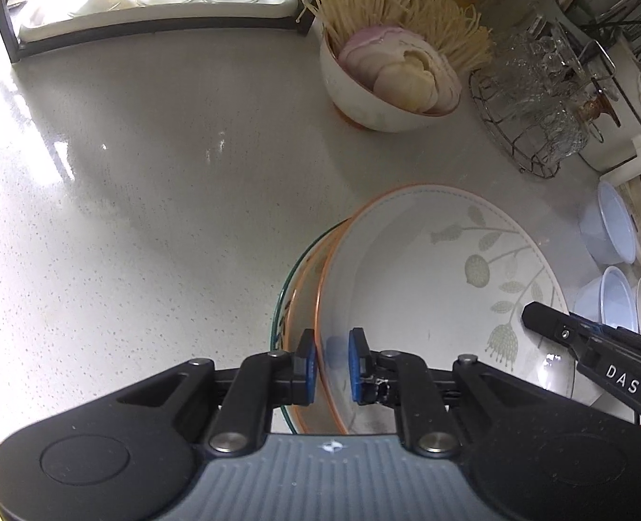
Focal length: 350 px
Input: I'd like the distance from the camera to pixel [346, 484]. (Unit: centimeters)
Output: ~5.0 cm
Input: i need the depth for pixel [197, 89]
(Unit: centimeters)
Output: ~24.2 cm
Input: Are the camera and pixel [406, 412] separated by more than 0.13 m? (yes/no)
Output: No
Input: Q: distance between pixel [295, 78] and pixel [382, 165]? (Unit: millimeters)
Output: ~107 mm
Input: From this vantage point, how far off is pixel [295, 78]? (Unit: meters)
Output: ~0.277 m
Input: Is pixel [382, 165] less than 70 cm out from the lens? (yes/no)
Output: Yes
